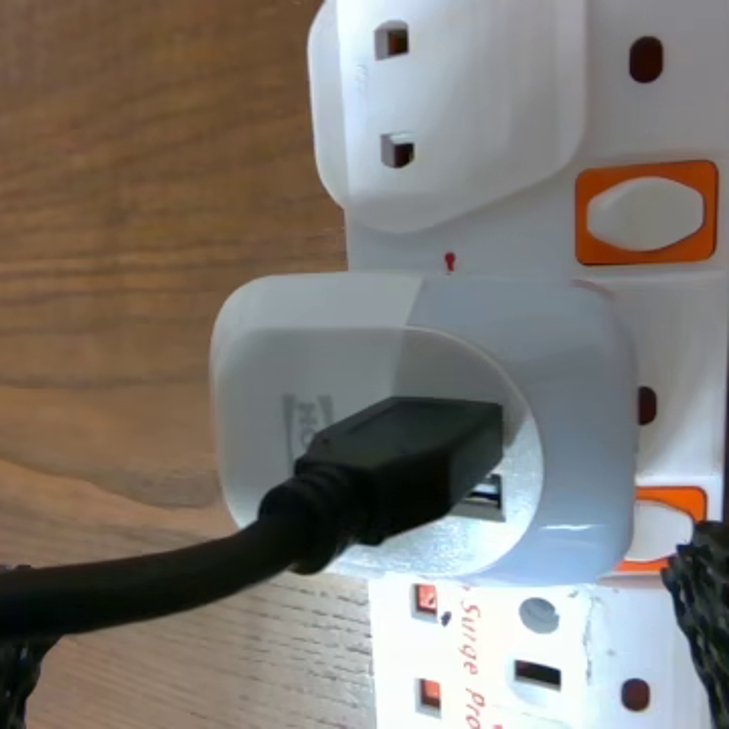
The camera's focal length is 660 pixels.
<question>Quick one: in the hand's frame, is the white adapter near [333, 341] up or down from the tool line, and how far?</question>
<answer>up 35 mm</answer>
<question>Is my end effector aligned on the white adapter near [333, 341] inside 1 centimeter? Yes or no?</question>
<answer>no</answer>
